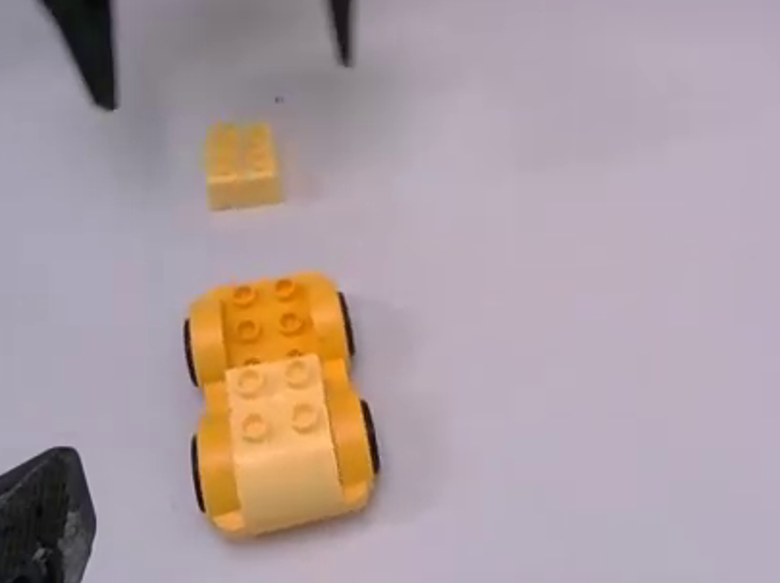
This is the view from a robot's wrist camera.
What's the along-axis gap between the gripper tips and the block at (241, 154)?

0.251 m.

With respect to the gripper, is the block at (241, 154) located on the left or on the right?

Left.

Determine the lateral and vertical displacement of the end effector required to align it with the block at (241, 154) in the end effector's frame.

Left by 0.099 m and down by 0.055 m.

